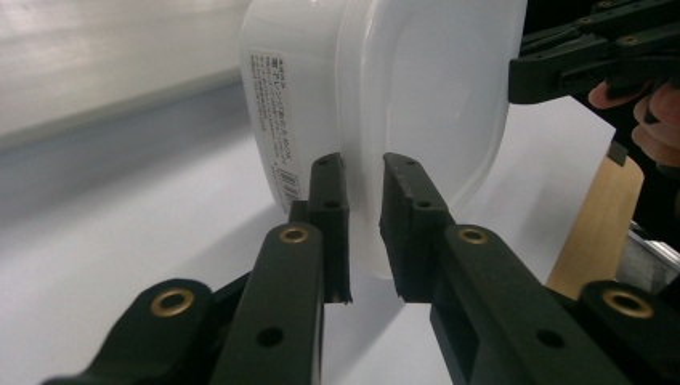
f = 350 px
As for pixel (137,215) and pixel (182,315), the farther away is pixel (137,215).
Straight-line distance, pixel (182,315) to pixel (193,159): 16.7 cm.
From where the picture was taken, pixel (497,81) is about 17.5 cm away.
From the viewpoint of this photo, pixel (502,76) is 17.5 cm away.
